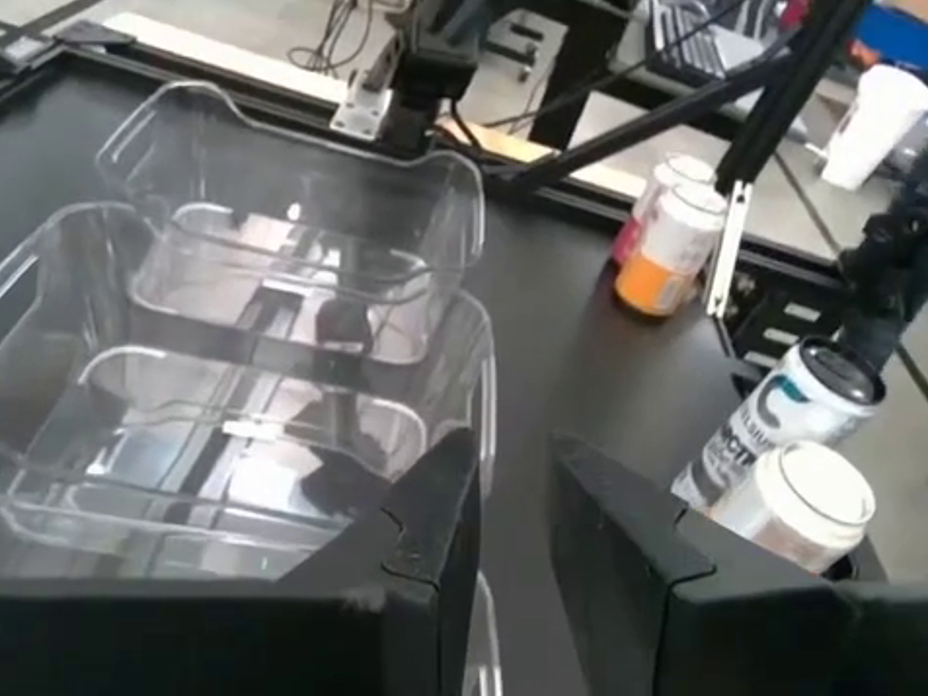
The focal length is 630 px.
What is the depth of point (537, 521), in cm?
41.7
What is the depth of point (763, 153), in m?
0.678
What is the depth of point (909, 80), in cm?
352.4
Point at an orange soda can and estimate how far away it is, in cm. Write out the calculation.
Position in the image: (685, 215)
Edges: (640, 310), (702, 185)
Span in the image = sqrt((702 - 640)^2 + (310 - 185)^2) = 140 px
Actual span ≈ 13.1 cm
Depth = focal length * actual span / span in the image = 630 * 13.1 / 140 = 59.0 cm
